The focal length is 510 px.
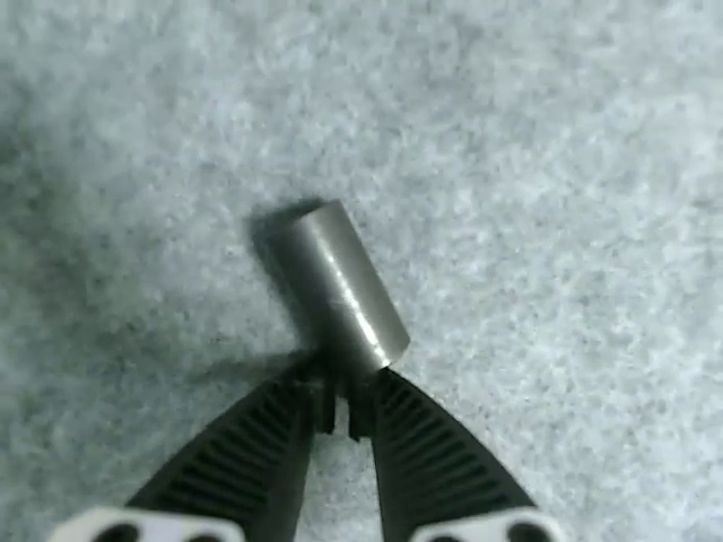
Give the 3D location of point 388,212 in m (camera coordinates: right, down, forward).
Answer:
(0.003, -0.013, 0.109)

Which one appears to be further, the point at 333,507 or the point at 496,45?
the point at 333,507

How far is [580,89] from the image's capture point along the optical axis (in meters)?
0.10

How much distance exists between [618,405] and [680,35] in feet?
0.26

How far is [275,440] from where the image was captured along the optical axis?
94mm

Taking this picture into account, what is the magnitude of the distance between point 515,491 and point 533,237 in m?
0.05

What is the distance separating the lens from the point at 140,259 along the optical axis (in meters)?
0.11

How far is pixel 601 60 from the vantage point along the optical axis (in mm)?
102

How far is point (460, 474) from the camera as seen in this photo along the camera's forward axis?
0.09m

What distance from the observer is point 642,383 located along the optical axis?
117mm

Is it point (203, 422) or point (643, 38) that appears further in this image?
point (203, 422)

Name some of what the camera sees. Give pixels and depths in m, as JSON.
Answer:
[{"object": "sleeve", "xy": [345, 288], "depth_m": 0.097}]

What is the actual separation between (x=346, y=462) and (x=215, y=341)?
43 mm

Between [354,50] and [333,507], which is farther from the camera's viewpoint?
[333,507]

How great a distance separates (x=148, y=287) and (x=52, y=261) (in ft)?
0.07

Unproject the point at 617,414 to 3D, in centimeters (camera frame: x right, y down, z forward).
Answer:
(5.6, 3.3, 11.9)

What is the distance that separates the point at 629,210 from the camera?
4.28 inches

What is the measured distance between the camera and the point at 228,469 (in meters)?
0.09
